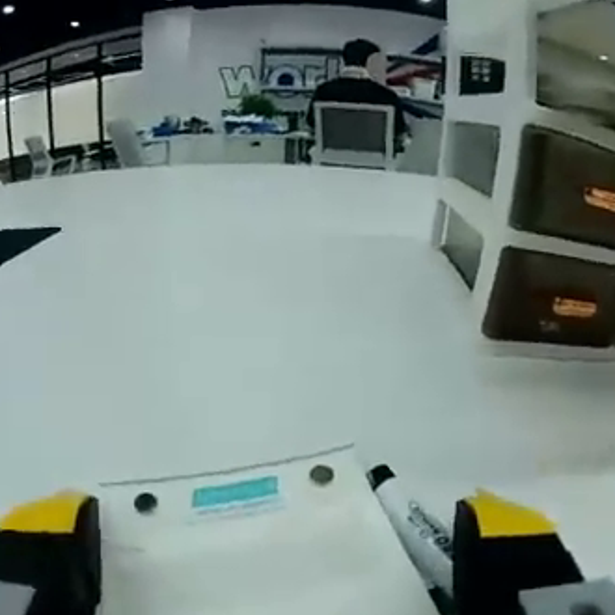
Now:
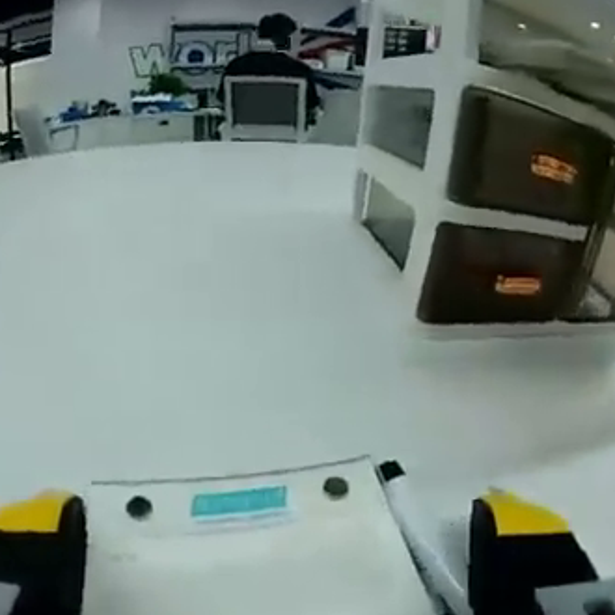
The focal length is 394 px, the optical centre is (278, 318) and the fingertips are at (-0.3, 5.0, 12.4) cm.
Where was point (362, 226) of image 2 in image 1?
[440, 251]
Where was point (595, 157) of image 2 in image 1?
out of view
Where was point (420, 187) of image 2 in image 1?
[487, 214]
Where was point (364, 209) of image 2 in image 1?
[442, 236]
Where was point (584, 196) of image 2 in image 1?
out of view
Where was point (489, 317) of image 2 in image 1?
[549, 339]
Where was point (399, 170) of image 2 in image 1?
[472, 199]
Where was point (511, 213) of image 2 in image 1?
[569, 240]
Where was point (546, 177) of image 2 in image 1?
[601, 208]
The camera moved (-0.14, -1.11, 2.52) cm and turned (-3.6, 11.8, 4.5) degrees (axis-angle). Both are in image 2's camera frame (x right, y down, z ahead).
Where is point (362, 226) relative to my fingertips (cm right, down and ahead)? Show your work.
Match in image 1: (440, 251)
Lens distortion: too large to triangulate
Depth by eye ≈ 33.1 cm
Right of the camera ≈ 7.3 cm
Down from the camera ≈ -8.0 cm
From the fingertips = (right, down, depth) − fingertips = (7.3, -8.0, 33.1) − (-0.3, 5.0, 12.4) = (7.6, -13.0, 20.7) cm
Between the fingers? no
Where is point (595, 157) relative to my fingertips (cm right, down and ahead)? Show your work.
Match in image 1: out of view, so can't triangulate
Depth by eye ≈ 15.6 cm
Right of the camera ≈ 18.1 cm
Down from the camera ≈ -9.2 cm
From the fingertips = (right, down, depth) − fingertips = (18.1, -9.2, 15.6) − (-0.3, 5.0, 12.4) = (18.4, -14.2, 3.2) cm
Between the fingers? no
